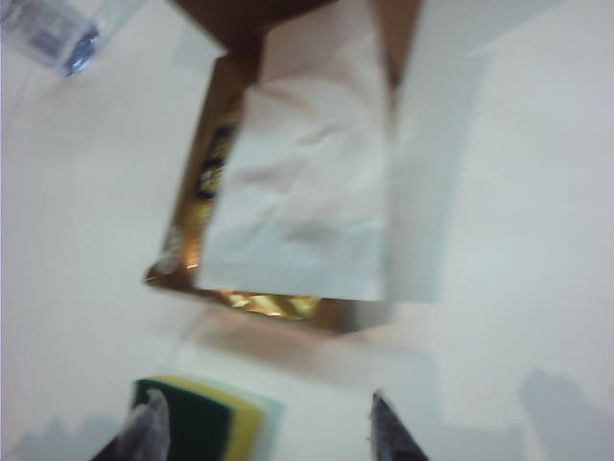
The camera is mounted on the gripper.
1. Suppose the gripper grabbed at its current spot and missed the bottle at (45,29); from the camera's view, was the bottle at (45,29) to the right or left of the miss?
left
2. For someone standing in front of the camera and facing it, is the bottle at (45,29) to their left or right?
right
